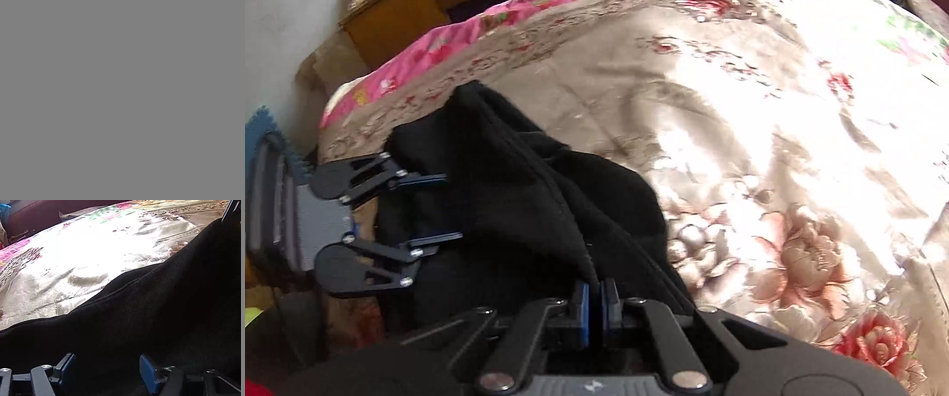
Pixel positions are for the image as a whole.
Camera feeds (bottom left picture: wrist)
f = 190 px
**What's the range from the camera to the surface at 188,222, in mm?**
Its depth is about 496 mm.

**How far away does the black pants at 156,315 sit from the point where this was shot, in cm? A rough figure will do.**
17 cm, roughly.

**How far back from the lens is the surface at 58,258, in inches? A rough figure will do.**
That's 19 in.

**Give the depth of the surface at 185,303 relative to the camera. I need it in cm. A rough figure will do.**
About 17 cm.

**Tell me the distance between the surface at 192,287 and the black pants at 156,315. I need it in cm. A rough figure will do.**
Looks like 5 cm.

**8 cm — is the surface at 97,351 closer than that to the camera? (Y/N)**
N

